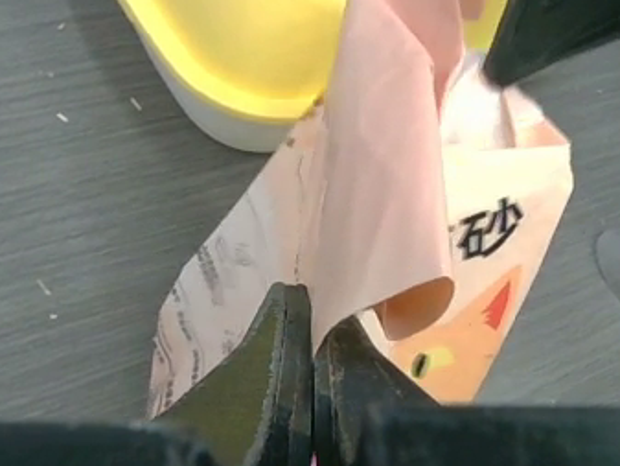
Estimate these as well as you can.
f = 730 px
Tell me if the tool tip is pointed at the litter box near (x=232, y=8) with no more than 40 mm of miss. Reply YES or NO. NO
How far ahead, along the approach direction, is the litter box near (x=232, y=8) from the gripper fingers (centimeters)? 22.3 cm
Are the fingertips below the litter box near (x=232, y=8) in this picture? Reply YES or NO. YES
